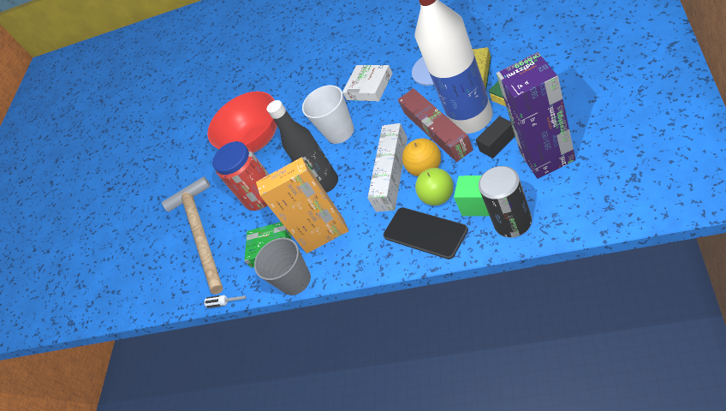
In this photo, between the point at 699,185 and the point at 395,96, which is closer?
the point at 699,185

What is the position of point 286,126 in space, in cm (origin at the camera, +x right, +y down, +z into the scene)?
(-14.2, -14.7, 126.5)

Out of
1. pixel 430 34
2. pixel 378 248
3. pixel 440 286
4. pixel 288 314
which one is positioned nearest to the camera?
pixel 430 34

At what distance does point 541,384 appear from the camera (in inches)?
67.60

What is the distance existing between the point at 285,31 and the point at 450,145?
2.362ft

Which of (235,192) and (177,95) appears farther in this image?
(177,95)

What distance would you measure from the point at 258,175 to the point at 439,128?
1.231ft

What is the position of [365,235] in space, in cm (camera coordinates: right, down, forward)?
(0.4, 5.7, 129.2)

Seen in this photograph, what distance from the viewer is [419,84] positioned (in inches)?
58.41

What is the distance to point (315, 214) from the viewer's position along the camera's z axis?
1252 mm

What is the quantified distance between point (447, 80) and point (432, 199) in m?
0.217

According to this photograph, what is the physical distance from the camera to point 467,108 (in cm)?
129.2

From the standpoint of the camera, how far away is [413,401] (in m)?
1.817

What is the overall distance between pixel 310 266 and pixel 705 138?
0.727 meters

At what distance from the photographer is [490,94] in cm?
135.7

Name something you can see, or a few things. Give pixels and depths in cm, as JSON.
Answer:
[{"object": "bowl", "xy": [243, 122], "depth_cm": 160.8}, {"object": "cup", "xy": [333, 122], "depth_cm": 140.8}, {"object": "box", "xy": [387, 168], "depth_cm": 130.7}]

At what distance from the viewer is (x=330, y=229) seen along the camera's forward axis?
1.291 m

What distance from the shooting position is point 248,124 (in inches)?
63.27
